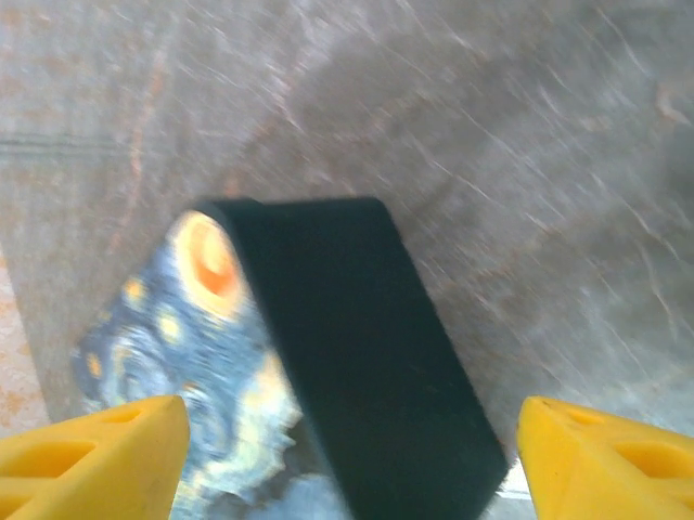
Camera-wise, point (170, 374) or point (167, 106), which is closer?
Point (170, 374).

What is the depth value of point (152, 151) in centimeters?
Roughly 28.1 cm.

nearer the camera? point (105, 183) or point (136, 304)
Point (136, 304).

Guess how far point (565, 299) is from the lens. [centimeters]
Roughly 13.2 cm.

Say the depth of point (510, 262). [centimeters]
Roughly 14.1 cm.

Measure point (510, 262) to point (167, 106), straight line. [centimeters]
Roughly 22.6 cm.

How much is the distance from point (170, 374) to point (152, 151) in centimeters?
Roughly 19.0 cm.

